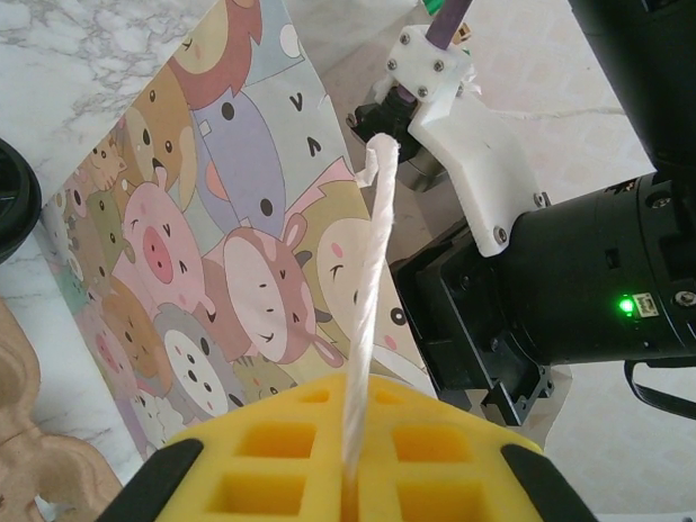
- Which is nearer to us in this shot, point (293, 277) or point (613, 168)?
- Point (293, 277).
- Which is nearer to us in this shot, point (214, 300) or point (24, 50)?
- Point (214, 300).
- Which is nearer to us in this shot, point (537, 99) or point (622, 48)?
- Point (622, 48).
